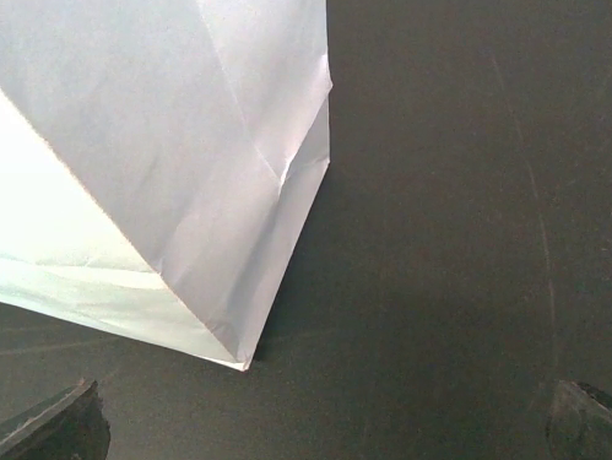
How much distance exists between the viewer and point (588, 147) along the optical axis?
0.740ft

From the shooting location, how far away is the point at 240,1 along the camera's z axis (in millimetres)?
125

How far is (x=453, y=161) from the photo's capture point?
231mm

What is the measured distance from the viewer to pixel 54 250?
0.372 feet

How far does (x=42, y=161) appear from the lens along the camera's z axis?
0.268 feet

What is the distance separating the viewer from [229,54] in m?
0.126

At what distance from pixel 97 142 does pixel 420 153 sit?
17.4 cm

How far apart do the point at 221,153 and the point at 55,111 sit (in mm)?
56

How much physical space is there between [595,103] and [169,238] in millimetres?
223

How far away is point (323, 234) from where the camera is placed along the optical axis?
0.221m

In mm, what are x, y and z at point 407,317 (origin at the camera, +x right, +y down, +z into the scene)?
(43, 37, 200)

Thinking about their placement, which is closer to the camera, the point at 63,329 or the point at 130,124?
the point at 130,124

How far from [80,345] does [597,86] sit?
27.8cm

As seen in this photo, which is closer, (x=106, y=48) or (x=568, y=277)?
(x=106, y=48)

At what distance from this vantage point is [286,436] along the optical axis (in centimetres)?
18.4

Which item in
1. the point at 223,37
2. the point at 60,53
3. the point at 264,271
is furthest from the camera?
the point at 264,271

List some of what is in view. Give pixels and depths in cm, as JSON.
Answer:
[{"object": "blue bag", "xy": [149, 131], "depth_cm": 10.3}]

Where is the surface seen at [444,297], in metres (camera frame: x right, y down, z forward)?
(0.059, 0.029, 0.201)
